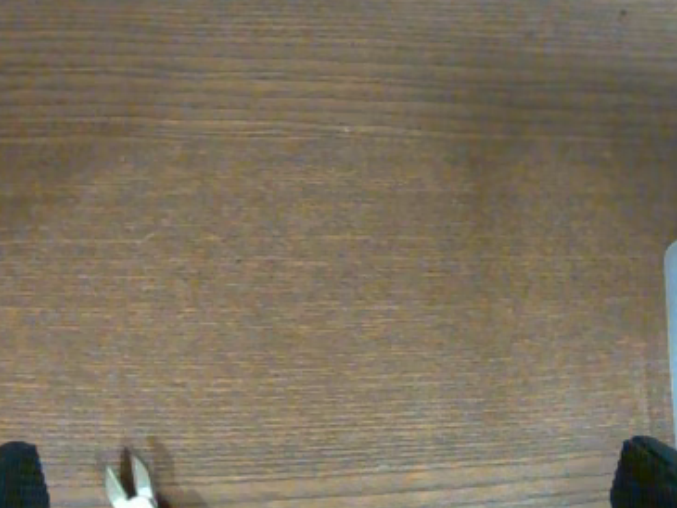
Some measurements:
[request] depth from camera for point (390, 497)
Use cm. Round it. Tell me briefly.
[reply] Point (390, 497) sits 24 centimetres from the camera.
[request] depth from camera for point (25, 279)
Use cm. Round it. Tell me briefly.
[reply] Point (25, 279) sits 25 centimetres from the camera.
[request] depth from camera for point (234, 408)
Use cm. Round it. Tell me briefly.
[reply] Point (234, 408) sits 24 centimetres from the camera.
